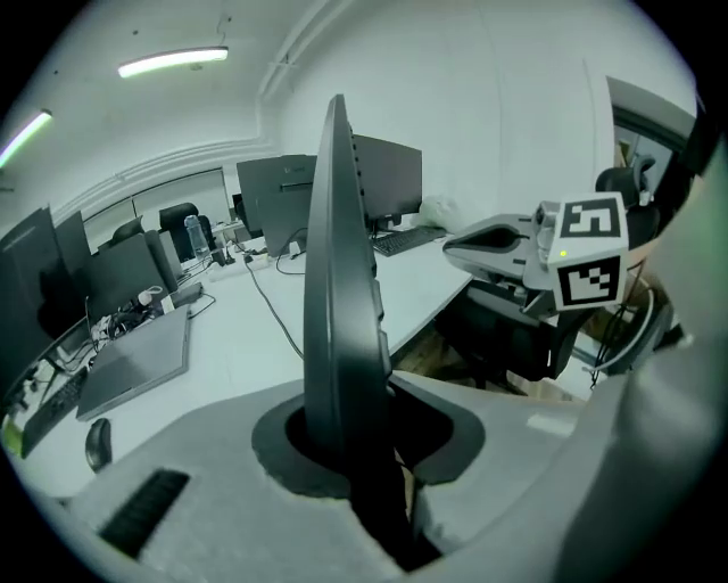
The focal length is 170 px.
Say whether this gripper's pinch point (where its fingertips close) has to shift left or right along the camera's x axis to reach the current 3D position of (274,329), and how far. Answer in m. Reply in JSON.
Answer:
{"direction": "left", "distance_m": 0.189}

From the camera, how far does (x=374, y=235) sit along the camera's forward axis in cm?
85.9

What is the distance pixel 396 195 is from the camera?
805 millimetres

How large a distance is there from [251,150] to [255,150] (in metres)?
0.06

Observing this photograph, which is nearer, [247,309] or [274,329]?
[274,329]

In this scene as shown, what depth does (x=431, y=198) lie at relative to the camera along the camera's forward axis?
89.9cm

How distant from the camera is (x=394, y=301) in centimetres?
39.1

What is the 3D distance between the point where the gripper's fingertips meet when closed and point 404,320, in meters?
0.24

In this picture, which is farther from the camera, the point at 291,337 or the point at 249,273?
the point at 249,273

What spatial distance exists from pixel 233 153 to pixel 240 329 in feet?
11.46

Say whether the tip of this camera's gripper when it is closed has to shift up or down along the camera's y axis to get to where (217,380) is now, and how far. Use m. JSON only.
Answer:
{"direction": "down", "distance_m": 0.097}

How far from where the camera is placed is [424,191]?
3.654 ft

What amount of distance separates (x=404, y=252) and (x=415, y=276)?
20.9cm

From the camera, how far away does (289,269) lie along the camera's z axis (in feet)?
1.87

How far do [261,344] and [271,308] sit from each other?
0.361 ft

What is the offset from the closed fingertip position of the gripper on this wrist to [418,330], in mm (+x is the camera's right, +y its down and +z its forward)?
(97, 29, 215)

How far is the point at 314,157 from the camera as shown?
0.72m

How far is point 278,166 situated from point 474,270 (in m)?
0.90

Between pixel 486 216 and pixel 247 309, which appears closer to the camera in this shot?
pixel 247 309

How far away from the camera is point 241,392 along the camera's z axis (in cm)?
20.0

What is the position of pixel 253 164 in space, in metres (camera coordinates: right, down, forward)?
(-0.501, -0.558, 0.589)

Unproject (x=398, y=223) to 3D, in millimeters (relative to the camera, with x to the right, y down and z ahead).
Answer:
(215, -414, 1040)

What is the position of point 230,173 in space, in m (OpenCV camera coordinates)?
(-2.410, -2.069, 2.261)

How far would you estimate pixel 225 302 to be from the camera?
0.40m

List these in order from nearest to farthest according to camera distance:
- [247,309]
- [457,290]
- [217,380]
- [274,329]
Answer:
1. [217,380]
2. [274,329]
3. [247,309]
4. [457,290]

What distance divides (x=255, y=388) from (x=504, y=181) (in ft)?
4.41

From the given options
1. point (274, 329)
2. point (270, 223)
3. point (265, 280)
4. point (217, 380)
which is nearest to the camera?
point (217, 380)
